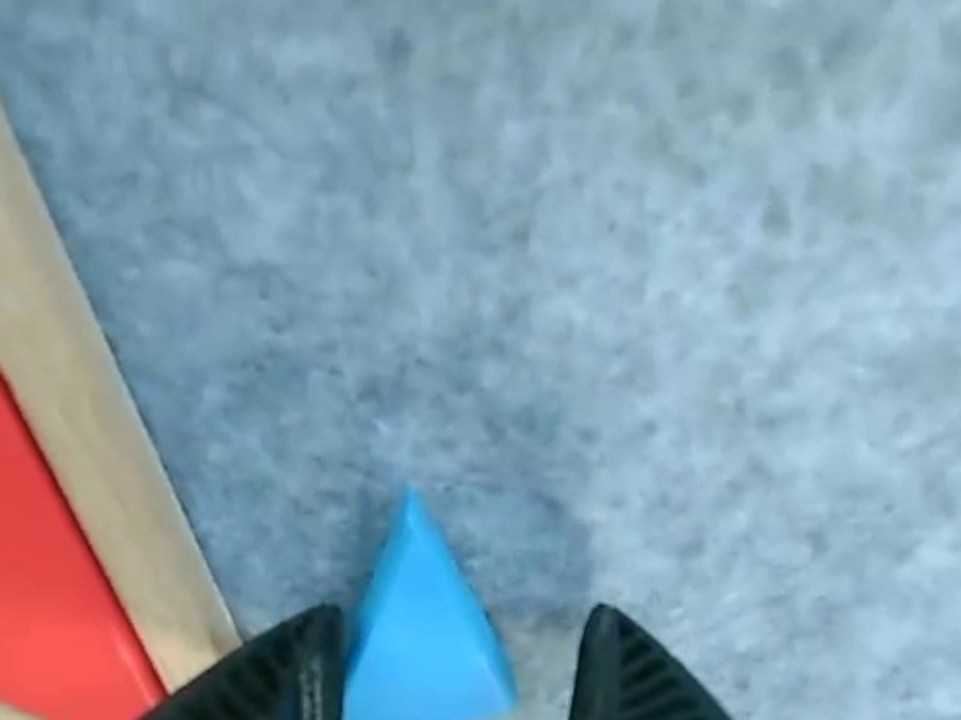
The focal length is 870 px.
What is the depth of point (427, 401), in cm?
11.5
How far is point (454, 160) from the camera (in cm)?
10.1
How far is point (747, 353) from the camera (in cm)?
11.1
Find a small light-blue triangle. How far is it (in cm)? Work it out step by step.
Position in the image: (427, 662)
Endpoints: (356, 630), (514, 686)
Apparent span = √((514 - 356)² + (686 - 630)²) = 168 px
Real span ≈ 2.5 cm
Depth = focal length × real span / apparent span = 870 × 2.5 / 168 = 12.9 cm
